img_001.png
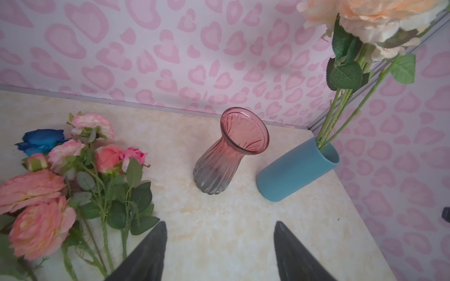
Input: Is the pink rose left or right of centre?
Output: left
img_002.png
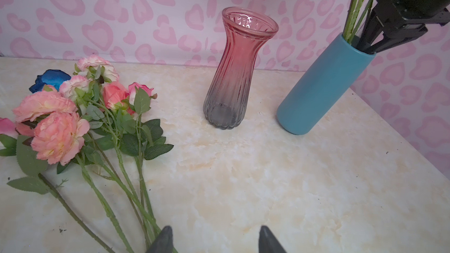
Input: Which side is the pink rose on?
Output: left
